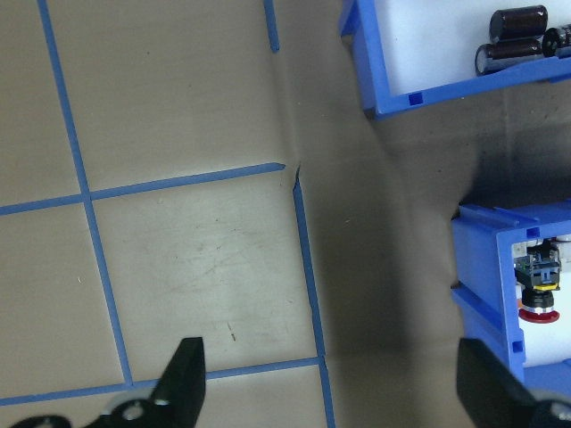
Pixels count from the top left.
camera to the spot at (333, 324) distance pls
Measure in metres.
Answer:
In camera coordinates, the spot at (333, 324) has a depth of 0.48 metres.
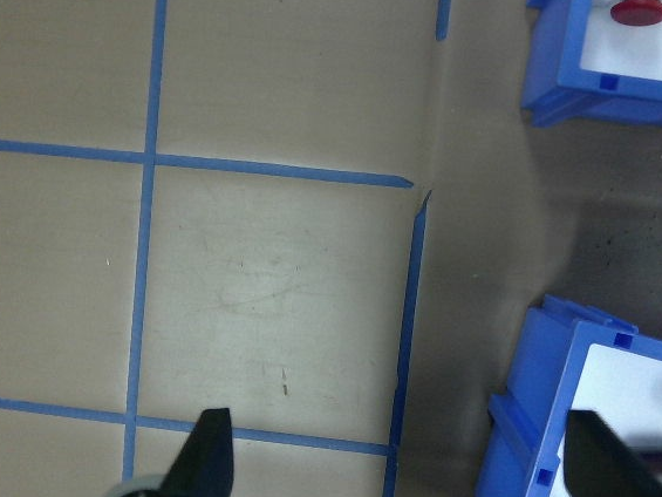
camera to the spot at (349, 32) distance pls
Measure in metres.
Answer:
In camera coordinates, the spot at (349, 32) has a depth of 0.45 metres.
